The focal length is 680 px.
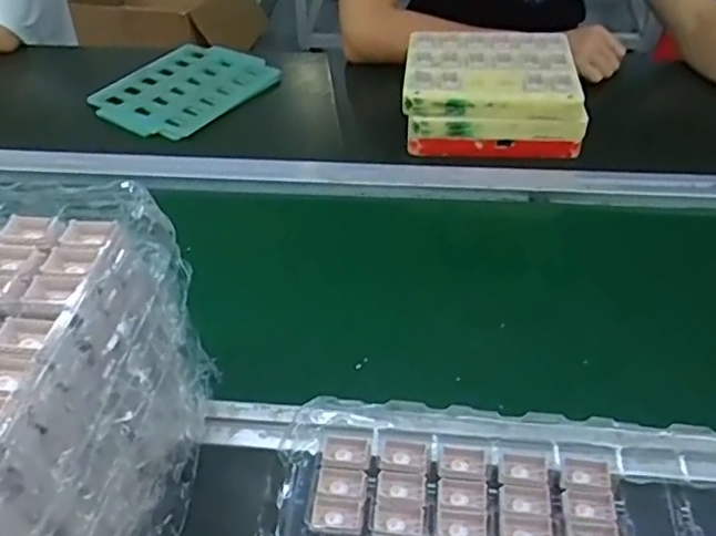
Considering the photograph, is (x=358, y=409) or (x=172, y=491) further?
(x=358, y=409)

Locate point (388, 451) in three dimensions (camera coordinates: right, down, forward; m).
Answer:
(0.022, 0.134, 0.494)

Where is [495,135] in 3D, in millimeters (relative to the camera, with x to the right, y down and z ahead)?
(159, -153, 782)

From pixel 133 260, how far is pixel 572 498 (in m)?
0.33

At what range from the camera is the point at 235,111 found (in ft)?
3.00

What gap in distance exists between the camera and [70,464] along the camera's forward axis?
0.36 m

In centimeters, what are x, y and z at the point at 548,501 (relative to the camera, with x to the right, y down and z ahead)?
(13.0, 16.0, 46.4)

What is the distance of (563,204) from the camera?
2.515ft

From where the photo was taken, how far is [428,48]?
2.808ft

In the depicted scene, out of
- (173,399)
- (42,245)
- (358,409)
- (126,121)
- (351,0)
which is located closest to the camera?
(42,245)

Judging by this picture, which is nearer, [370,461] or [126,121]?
[370,461]

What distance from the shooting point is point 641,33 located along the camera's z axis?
244.3cm

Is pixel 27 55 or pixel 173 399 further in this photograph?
pixel 27 55

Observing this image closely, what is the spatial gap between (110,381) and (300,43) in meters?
2.56

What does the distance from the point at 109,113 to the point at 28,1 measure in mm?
346

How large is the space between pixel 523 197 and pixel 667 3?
0.49m

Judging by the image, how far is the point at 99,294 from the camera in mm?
380

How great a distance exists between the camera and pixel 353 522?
462mm

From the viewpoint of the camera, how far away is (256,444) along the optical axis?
515mm

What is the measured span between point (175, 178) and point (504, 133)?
39.2 centimetres

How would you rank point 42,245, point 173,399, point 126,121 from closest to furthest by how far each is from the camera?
point 42,245
point 173,399
point 126,121

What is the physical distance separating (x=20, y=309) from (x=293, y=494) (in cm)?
20.8

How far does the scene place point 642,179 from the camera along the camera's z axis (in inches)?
29.54
